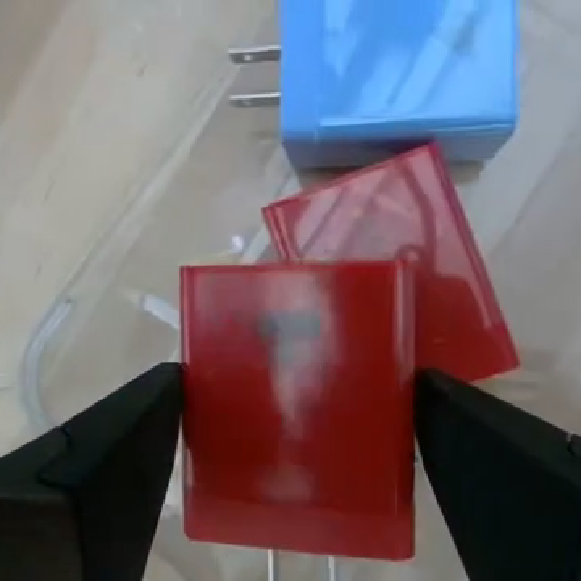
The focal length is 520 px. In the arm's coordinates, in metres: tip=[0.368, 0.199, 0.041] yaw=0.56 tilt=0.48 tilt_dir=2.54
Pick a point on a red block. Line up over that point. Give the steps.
Red block: at (289, 402)
Where the gripper would land: (295, 387)
Gap right in the picture ~ 0.000 m
Gap up in the picture ~ -0.002 m
Picture right, in the arm's axes = (cos(yaw), sin(yaw)) = (cos(0.56), sin(0.56)) = (0.847, 0.531)
Picture up, in the arm's axes = (-sin(yaw), cos(yaw)) = (-0.531, 0.847)
Move = gap right * picture right + gap up * picture up = 0.000 * (0.847, 0.531) + (-0.002) * (-0.531, 0.847) = (0.001, -0.002) m
Goal = tip + move = (0.368, 0.199) + (0.001, -0.002) = (0.369, 0.197) m
Distance to move = sqrt(0.001**2 + (-0.002)**2) = 0.002 m
Lined up to begin with (within 0.02 m)? 0.002 < 0.02, so yes
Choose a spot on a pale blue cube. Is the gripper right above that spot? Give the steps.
Pale blue cube: at (396, 73)
Where the gripper would land: (295, 387)
Gap right in the picture ~ 0.023 m
Gap up in the picture ~ 0.073 m
Picture right, in the arm's axes = (cos(yaw), sin(yaw)) = (cos(0.56), sin(0.56)) = (0.847, 0.531)
Picture up, in the arm's axes = (-sin(yaw), cos(yaw)) = (-0.531, 0.847)
Move = gap right * picture right + gap up * picture up = 0.023 * (0.847, 0.531) + 0.073 * (-0.531, 0.847) = (-0.019, 0.074) m
Goal = tip + move = (0.368, 0.199) + (-0.019, 0.074) = (0.349, 0.273) m
Distance to move = sqrt((-0.019)**2 + 0.074**2) = 0.076 m
Lined up (within 0.02 m)? 0.076 >= 0.02, so no
